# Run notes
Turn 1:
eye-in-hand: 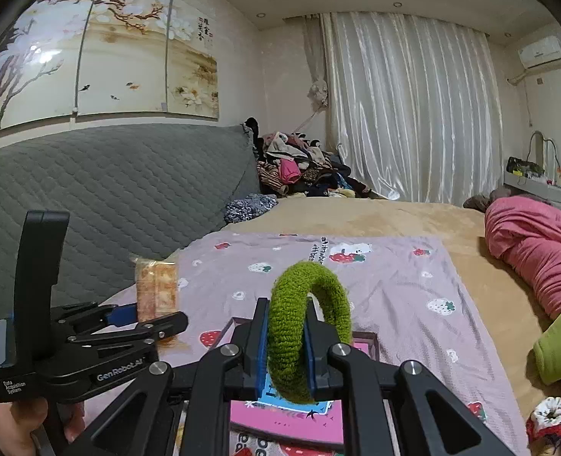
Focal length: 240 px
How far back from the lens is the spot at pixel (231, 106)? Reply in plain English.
The spot at pixel (231, 106) is at a depth of 72.8 in.
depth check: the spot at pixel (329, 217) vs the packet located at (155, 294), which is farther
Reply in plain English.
Between the spot at pixel (329, 217) and the packet located at (155, 294), the more distant from the lens is the spot at pixel (329, 217).
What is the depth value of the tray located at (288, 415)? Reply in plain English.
The distance between the lens and the tray located at (288, 415) is 10.8 in.
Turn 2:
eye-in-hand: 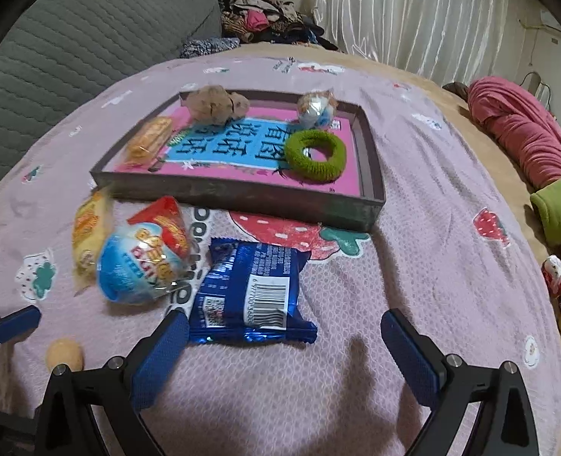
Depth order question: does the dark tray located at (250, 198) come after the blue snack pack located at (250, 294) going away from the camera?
yep
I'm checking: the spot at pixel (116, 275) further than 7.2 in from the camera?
nope
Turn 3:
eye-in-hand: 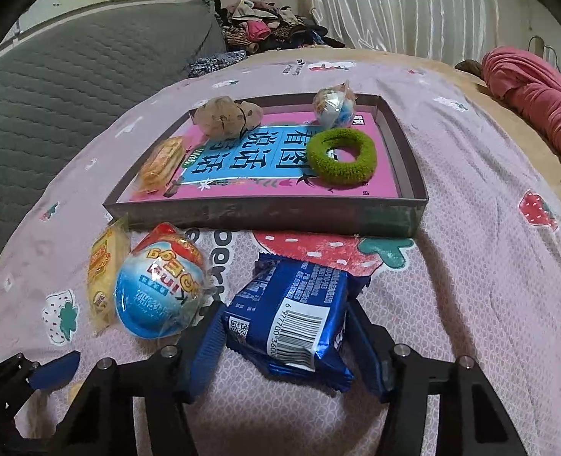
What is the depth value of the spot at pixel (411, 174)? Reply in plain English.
In camera coordinates, the spot at pixel (411, 174) has a depth of 6.8 in.
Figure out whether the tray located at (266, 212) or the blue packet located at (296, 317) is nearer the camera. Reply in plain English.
Of the blue packet located at (296, 317) and the tray located at (266, 212), the lower depth value goes to the blue packet.
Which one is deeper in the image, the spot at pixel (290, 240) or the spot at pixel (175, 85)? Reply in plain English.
In this photo, of the spot at pixel (175, 85) and the spot at pixel (290, 240), the more distant one is the spot at pixel (175, 85).
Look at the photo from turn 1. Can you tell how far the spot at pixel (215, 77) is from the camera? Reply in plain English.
In camera coordinates, the spot at pixel (215, 77) has a depth of 62.0 in.
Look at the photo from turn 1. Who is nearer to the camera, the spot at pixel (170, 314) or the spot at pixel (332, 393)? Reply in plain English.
The nearer to the camera, of the spot at pixel (170, 314) and the spot at pixel (332, 393), is the spot at pixel (332, 393).
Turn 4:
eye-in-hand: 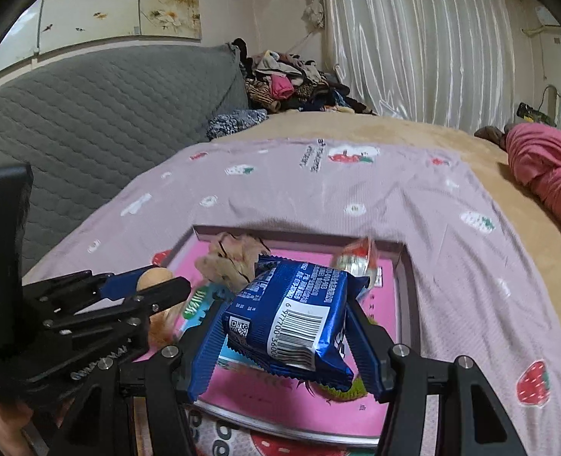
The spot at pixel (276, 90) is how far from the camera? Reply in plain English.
By my estimate, the spot at pixel (276, 90) is 55.3 in from the camera.
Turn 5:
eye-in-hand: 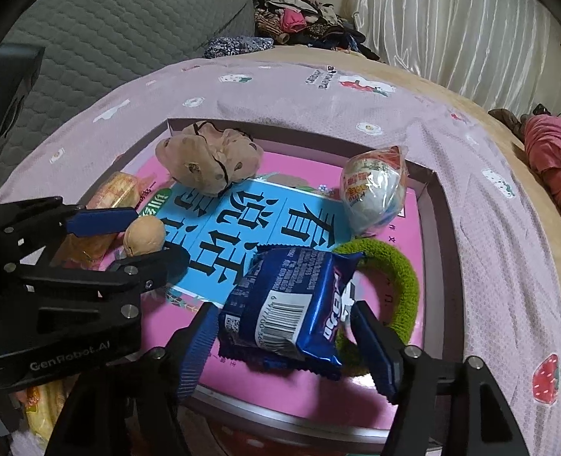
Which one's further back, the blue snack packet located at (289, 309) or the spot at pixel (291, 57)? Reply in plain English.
Of the blue snack packet located at (289, 309) and the spot at pixel (291, 57), the more remote from the camera is the spot at pixel (291, 57).
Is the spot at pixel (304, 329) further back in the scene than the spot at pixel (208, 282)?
nope
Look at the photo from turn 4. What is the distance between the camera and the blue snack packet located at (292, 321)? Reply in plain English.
The estimated depth of the blue snack packet located at (292, 321) from the camera is 3.7 in.
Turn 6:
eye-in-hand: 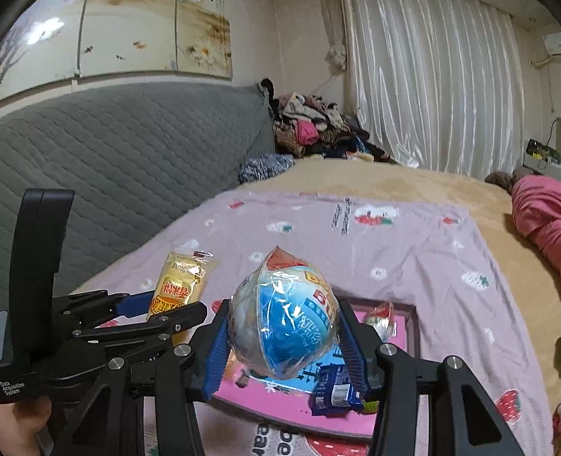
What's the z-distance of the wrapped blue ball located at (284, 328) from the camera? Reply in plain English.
From the lens, the wrapped blue ball located at (284, 328) is about 3.4 in away.
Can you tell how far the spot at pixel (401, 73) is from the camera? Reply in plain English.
The spot at pixel (401, 73) has a depth from the camera of 67.8 in.
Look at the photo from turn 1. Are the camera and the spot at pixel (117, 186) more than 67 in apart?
nope
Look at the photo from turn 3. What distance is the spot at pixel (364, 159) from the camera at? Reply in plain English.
From where the picture was taken, the spot at pixel (364, 159) is about 7.4 in away.
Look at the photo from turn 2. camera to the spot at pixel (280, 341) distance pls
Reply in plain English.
The spot at pixel (280, 341) sits 4.7 in from the camera.
